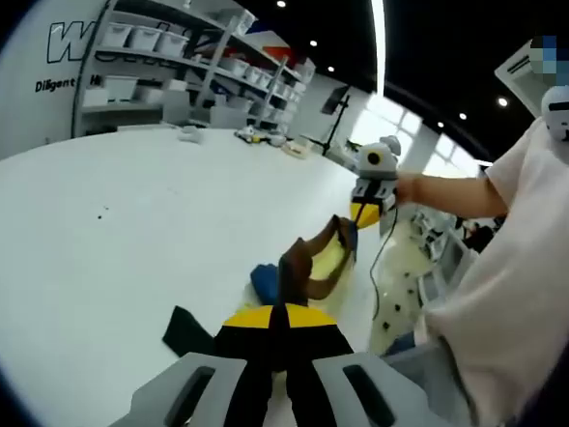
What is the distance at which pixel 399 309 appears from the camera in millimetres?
1651

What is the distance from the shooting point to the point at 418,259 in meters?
2.89

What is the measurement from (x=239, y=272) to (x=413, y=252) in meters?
3.59

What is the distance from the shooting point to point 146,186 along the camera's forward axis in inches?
18.24

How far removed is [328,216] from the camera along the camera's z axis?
2.531 ft

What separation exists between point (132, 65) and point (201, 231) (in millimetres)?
2580

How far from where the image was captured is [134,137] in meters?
0.69

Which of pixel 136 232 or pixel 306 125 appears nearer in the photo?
pixel 136 232

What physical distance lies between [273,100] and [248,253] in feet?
14.68

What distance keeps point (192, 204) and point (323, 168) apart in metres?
1.15

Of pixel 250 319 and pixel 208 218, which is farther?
pixel 208 218

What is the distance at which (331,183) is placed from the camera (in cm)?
120.3

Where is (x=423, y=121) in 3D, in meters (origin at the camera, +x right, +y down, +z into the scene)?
(3.975, -2.601, 4.410)

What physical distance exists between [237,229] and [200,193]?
168 millimetres

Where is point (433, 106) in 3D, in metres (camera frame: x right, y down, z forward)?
(3.763, -2.661, 3.616)

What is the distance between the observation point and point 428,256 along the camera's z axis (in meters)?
3.19

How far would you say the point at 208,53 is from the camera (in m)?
2.07

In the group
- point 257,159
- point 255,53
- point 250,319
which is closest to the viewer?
point 250,319

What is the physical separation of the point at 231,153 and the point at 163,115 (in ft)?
4.39

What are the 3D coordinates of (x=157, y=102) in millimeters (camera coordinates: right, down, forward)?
(-1333, -1172, 1634)

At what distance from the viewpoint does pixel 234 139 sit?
1.20 meters

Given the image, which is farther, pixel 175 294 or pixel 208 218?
pixel 208 218

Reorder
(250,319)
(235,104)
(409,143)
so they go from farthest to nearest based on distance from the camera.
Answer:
(409,143), (235,104), (250,319)
